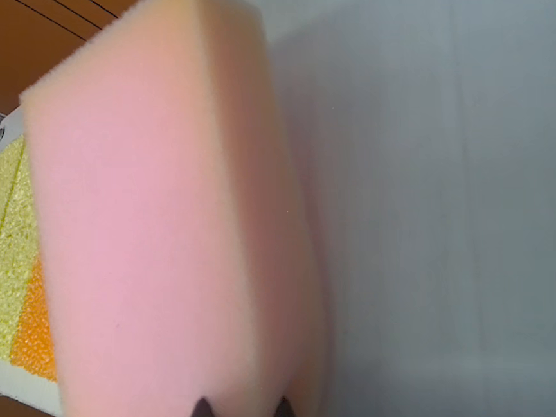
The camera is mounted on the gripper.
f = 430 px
1. Does the camera see the surface at (x=63, y=326) from a shorter distance than the surface at (x=463, y=251)?
no
2. Give me the depth of the pink sponge at (x=147, y=232). Use a full sentence.
The estimated depth of the pink sponge at (x=147, y=232) from the camera is 3.9 inches.
3. Find the depth of the surface at (x=413, y=279). Use a full sentence.
From the viewpoint of this photo, the surface at (x=413, y=279) is 3.9 inches away.
4. Estimate the distance from the camera to the surface at (x=200, y=334). Use a full sentence.
The surface at (x=200, y=334) is at a depth of 3.6 inches.
5. Would you say the surface at (x=340, y=321) lies more than 2.1 inches from where the camera is?
yes
6. Can you tell how far the surface at (x=440, y=89) is from the camera? Use a full sentence.
In camera coordinates, the surface at (x=440, y=89) has a depth of 4.1 inches.
